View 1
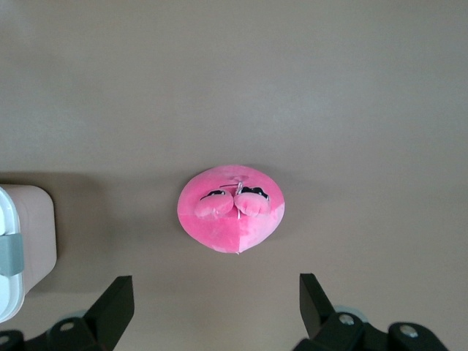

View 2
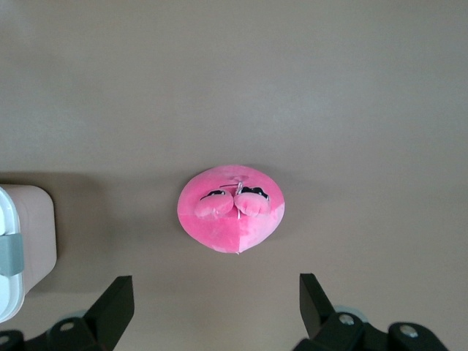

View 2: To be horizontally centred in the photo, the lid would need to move right.
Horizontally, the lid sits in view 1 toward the left.
